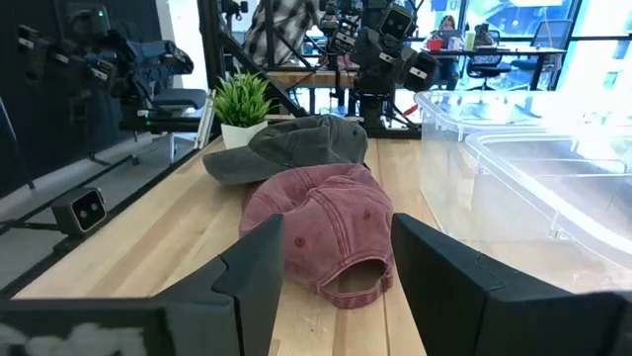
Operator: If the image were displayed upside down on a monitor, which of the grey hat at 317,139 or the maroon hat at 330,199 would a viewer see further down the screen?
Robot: the grey hat
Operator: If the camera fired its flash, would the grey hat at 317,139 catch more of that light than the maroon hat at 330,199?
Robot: no
